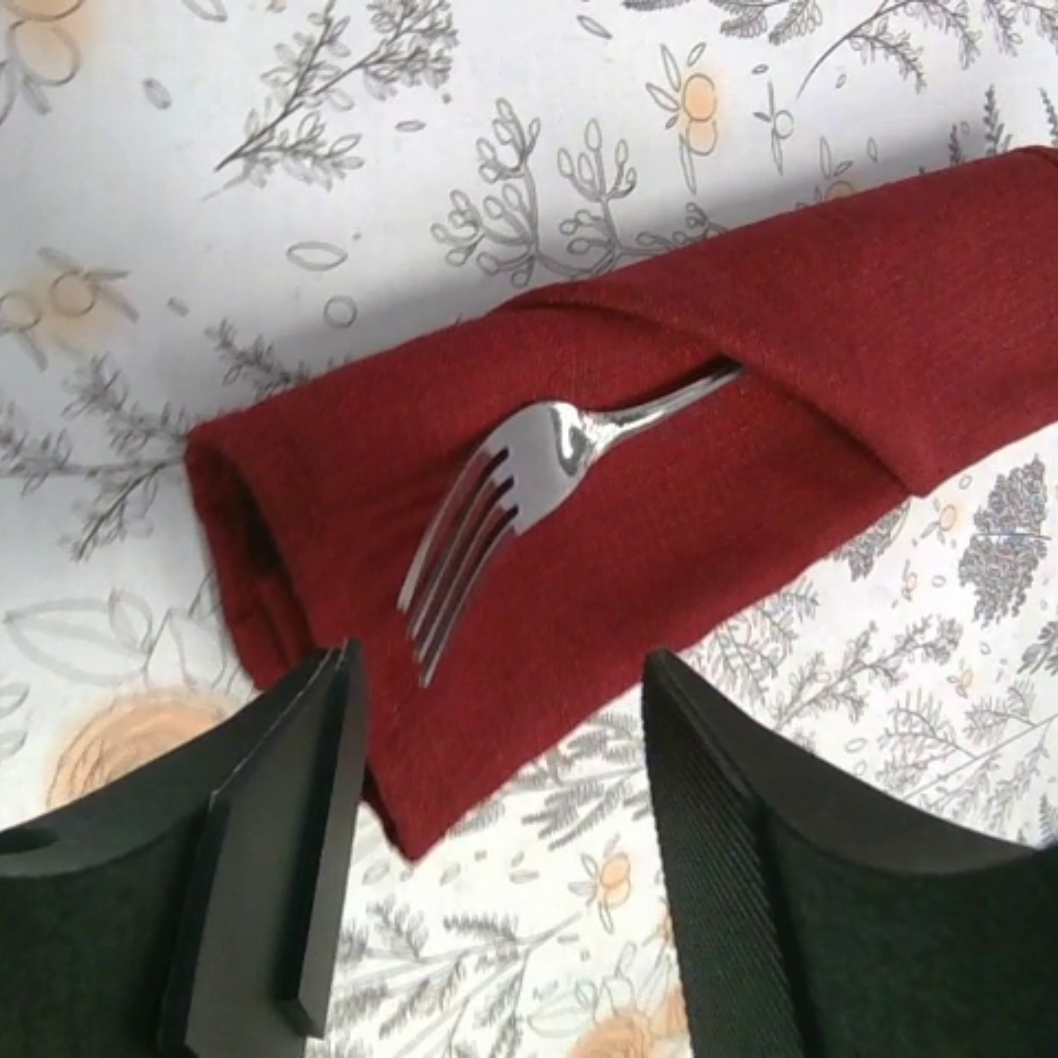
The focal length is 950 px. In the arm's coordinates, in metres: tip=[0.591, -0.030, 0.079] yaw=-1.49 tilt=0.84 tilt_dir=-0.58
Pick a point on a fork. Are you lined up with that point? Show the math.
Fork: at (523, 472)
Spot straight below the gripper: (401, 604)
Gap right in the picture ~ 0.030 m
Gap up in the picture ~ 0.021 m
Picture right, in the arm's axes = (cos(yaw), sin(yaw)) = (cos(-1.49), sin(-1.49)) = (0.081, -0.997)
Picture up, in the arm's axes = (-sin(yaw), cos(yaw)) = (0.997, 0.081)
Move = gap right * picture right + gap up * picture up = 0.030 * (0.081, -0.997) + 0.021 * (0.997, 0.081) = (0.023, -0.028) m
Target = tip + move = (0.591, -0.030) + (0.023, -0.028) = (0.614, -0.058) m
Distance to move = sqrt(0.023**2 + (-0.028)**2) = 0.036 m
Lined up (within 0.02 m)? 0.036 >= 0.02, so no
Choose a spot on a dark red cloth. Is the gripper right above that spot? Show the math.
Dark red cloth: at (907, 303)
Spot straight below the gripper: (401, 604)
Gap right in the picture ~ 0.137 m
Gap up in the picture ~ 0.055 m
Picture right, in the arm's axes = (cos(yaw), sin(yaw)) = (cos(-1.49), sin(-1.49)) = (0.081, -0.997)
Picture up, in the arm's axes = (-sin(yaw), cos(yaw)) = (0.997, 0.081)
Move = gap right * picture right + gap up * picture up = 0.137 * (0.081, -0.997) + 0.055 * (0.997, 0.081) = (0.066, -0.132) m
Target = tip + move = (0.591, -0.030) + (0.066, -0.132) = (0.657, -0.162) m
Distance to move = sqrt(0.066**2 + (-0.132)**2) = 0.148 m
Lined up (within 0.02 m)? 0.148 >= 0.02, so no
